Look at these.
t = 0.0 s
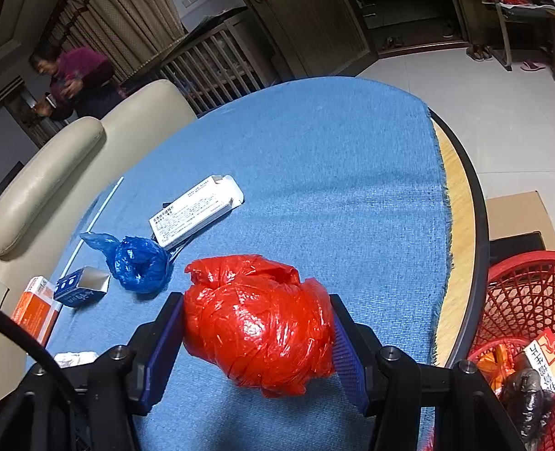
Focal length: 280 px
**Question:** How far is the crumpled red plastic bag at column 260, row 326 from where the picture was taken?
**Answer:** 10.1 cm

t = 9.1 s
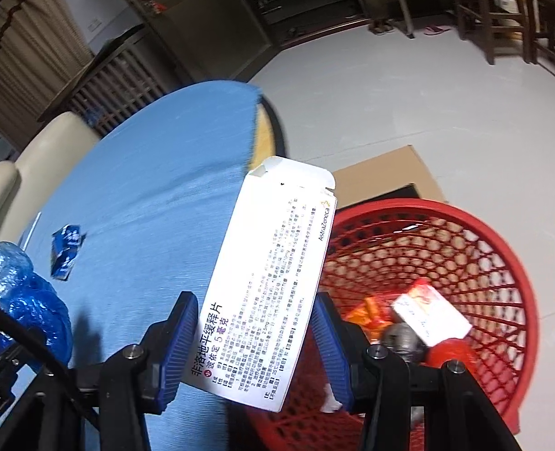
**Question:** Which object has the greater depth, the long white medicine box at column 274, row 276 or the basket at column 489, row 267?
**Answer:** the basket

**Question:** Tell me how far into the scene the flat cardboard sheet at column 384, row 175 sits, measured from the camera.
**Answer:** 41.2 cm

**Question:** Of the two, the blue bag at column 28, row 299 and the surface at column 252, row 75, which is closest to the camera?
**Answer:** the blue bag at column 28, row 299

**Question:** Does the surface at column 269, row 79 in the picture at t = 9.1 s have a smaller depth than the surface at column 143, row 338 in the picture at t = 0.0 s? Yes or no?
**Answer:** no

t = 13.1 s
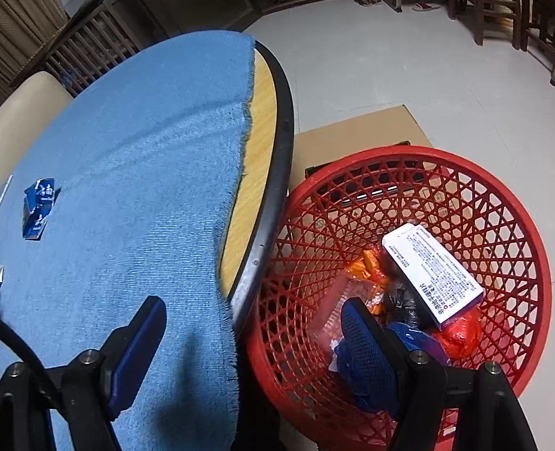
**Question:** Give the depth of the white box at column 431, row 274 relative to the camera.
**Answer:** 21.0 cm

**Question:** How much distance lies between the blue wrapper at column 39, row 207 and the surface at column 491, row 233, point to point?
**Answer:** 53.2 cm

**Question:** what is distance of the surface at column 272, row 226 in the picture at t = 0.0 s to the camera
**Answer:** 29.5 cm

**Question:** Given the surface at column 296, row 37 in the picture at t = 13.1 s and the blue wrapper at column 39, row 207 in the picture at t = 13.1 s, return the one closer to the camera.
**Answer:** the blue wrapper at column 39, row 207 in the picture at t = 13.1 s

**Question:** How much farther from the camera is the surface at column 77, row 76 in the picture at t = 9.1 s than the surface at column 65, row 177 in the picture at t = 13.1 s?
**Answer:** 132.5 cm

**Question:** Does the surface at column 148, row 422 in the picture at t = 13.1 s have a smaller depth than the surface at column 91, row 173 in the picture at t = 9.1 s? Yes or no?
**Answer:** yes

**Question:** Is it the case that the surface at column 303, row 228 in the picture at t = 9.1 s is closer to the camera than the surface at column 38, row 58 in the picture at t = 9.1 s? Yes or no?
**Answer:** yes

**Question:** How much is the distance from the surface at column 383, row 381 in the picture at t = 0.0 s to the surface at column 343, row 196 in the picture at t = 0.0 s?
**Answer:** 21.9 cm

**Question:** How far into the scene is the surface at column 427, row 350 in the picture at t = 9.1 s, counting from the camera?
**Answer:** 21.9 cm

